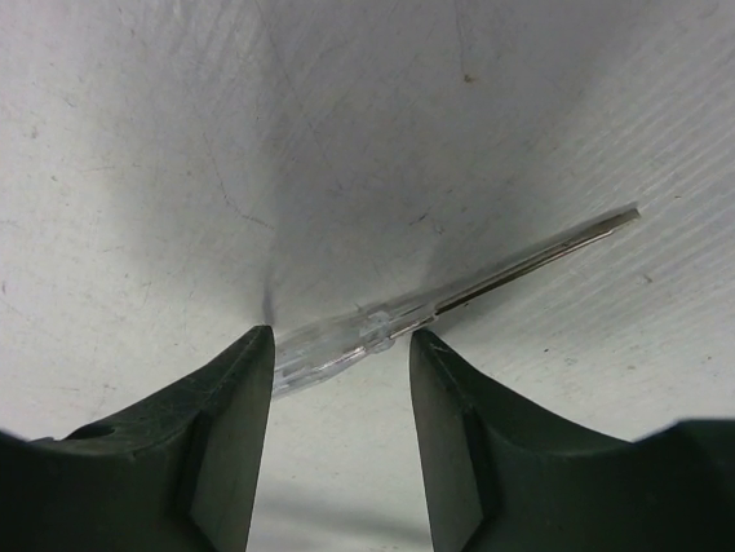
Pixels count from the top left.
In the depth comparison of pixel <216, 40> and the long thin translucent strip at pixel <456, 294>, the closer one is pixel <216, 40>.
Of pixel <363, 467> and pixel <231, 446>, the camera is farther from pixel <363, 467>.
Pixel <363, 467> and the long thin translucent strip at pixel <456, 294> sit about 127 mm from each other.
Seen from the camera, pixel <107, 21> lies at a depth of 86 mm.
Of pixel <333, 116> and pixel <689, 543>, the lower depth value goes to pixel <689, 543>.
